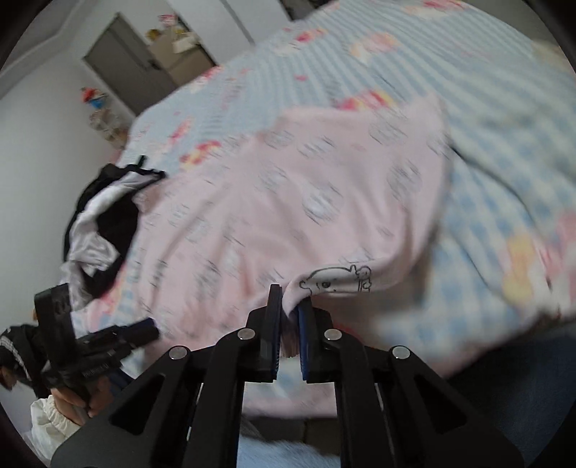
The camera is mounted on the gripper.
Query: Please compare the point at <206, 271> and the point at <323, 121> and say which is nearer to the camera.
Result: point at <206, 271>
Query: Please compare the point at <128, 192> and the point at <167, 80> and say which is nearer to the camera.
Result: point at <128, 192>
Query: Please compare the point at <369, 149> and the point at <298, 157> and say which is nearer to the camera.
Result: point at <369, 149>
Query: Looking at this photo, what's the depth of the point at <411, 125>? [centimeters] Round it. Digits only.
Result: 22
